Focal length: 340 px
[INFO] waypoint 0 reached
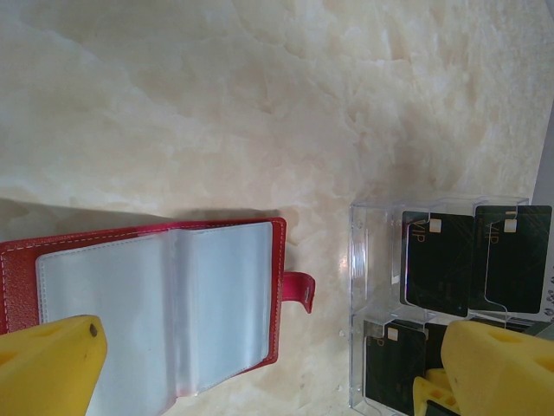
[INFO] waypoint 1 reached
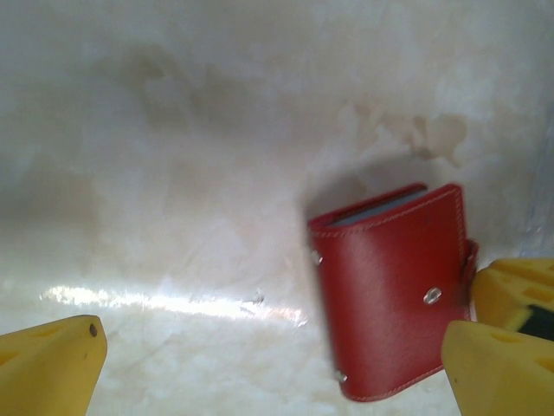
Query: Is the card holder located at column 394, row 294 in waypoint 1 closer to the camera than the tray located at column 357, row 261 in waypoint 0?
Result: yes
